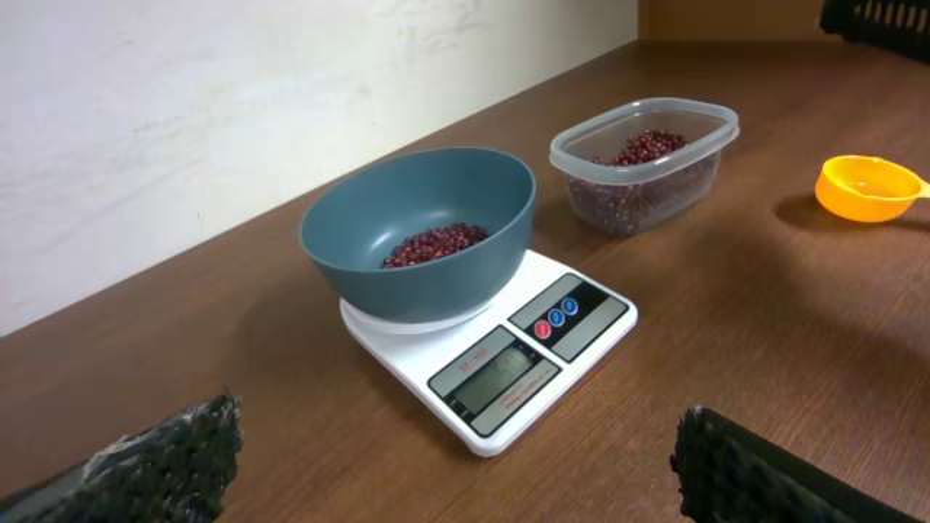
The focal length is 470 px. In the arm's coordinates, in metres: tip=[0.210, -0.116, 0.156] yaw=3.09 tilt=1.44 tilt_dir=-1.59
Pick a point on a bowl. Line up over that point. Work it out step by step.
Bowl: at (430, 189)
Spot straight below the gripper: below the image
Gap right in the image ≈ -0.051 m
Gap up in the image ≈ 0.314 m
Image right, in the arm's axes = (cos(yaw), sin(yaw)) = (cos(3.09), sin(3.09)) = (-0.999, 0.052)
Image up, in the arm's axes = (-sin(yaw), cos(yaw)) = (-0.052, -0.999)
Move = gap right · image right + gap up · image up = -0.051 · (-0.999, 0.052) + 0.314 · (-0.052, -0.999) = (0.035, -0.316) m
Target = tip + move = (0.210, -0.116) + (0.035, -0.316) = (0.245, -0.432) m
Length of the move = √(0.035² + (-0.316)²) = 0.318 m
Lined up before the move (within 0.02 m)? 0.318 ≥ 0.02, so no
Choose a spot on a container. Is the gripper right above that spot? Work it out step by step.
Container: at (625, 198)
Spot straight below the gripper: below the image
Gap right in the image ≈ 0.108 m
Gap up in the image ≈ 0.294 m
Image right, in the arm's axes = (cos(yaw), sin(yaw)) = (cos(3.09), sin(3.09)) = (-0.999, 0.052)
Image up, in the arm's axes = (-sin(yaw), cos(yaw)) = (-0.052, -0.999)
Move = gap right · image right + gap up · image up = 0.108 · (-0.999, 0.052) + 0.294 · (-0.052, -0.999) = (-0.123, -0.288) m
Target = tip + move = (0.210, -0.116) + (-0.123, -0.288) = (0.087, -0.404) m
Length of the move = √((-0.123)² + (-0.288)²) = 0.313 m
Lined up (within 0.02 m)? 0.313 ≥ 0.02, so no
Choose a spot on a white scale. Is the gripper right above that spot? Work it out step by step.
White scale: at (488, 363)
Spot straight below the gripper: below the image
Gap right in the image ≈ -0.016 m
Gap up in the image ≈ 0.156 m
Image right, in the arm's axes = (cos(yaw), sin(yaw)) = (cos(3.09), sin(3.09)) = (-0.999, 0.052)
Image up, in the arm's axes = (-sin(yaw), cos(yaw)) = (-0.052, -0.999)
Move = gap right · image right + gap up · image up = -0.016 · (-0.999, 0.052) + 0.156 · (-0.052, -0.999) = (0.008, -0.157) m
Target = tip + move = (0.210, -0.116) + (0.008, -0.157) = (0.218, -0.273) m
Length of the move = √(0.008² + (-0.157)²) = 0.157 m
Lined up (within 0.02 m)? 0.157 ≥ 0.02, so no
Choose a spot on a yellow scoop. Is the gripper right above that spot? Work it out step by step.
Yellow scoop: at (866, 189)
Spot straight below the gripper: below the image
Gap right in the image ≈ 0.300 m
Gap up in the image ≈ 0.290 m
Image right, in the arm's axes = (cos(yaw), sin(yaw)) = (cos(3.09), sin(3.09)) = (-0.999, 0.052)
Image up, in the arm's axes = (-sin(yaw), cos(yaw)) = (-0.052, -0.999)
Move = gap right · image right + gap up · image up = 0.300 · (-0.999, 0.052) + 0.290 · (-0.052, -0.999) = (-0.315, -0.274) m
Target = tip + move = (0.210, -0.116) + (-0.315, -0.274) = (-0.105, -0.390) m
Length of the move = √((-0.315)² + (-0.274)²) = 0.417 m
Lined up (within 0.02 m)? 0.417 ≥ 0.02, so no
